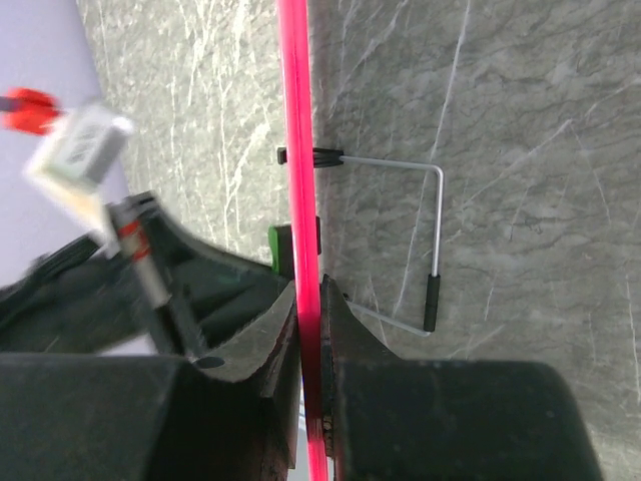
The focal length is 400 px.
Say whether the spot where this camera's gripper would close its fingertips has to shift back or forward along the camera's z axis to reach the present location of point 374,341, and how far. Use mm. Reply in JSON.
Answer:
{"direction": "back", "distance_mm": 62}

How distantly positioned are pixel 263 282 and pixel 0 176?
65.2 cm

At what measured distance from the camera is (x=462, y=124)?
0.932 ft

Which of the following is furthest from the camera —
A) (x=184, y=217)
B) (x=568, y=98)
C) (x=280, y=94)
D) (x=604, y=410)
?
(x=184, y=217)

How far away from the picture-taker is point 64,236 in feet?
2.375

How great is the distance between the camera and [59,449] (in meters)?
0.029

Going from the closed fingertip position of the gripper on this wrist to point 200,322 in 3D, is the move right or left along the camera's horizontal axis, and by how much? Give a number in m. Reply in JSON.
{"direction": "left", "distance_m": 0.074}

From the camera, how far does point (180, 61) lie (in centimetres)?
51.6

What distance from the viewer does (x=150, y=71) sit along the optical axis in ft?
1.901

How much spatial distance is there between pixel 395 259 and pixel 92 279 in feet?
0.790

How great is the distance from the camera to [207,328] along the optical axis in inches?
9.79

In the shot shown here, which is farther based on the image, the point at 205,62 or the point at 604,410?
the point at 205,62

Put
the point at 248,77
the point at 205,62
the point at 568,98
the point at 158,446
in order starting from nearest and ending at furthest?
the point at 158,446
the point at 568,98
the point at 248,77
the point at 205,62

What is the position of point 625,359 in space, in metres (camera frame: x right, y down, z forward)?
(0.193, 0.078, 0.253)

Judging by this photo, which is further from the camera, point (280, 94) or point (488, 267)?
point (280, 94)

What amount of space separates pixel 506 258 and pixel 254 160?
30.0cm

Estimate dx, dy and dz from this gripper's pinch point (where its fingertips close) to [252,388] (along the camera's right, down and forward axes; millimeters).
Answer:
(-3, -1, -104)

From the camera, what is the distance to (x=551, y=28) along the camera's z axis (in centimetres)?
23.2

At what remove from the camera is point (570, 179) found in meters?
0.247

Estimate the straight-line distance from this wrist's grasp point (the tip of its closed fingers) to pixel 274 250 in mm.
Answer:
147

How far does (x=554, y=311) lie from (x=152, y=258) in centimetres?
26.5

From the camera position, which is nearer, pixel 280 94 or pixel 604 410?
pixel 604 410

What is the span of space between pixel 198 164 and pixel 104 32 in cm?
32.3

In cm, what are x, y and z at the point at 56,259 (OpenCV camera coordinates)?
(-14.9, 1.1, 21.4)

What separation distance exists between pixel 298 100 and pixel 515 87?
22.2 cm

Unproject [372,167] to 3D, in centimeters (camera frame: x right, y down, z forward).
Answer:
(3.9, -6.3, 35.0)

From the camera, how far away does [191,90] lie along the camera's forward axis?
518 mm
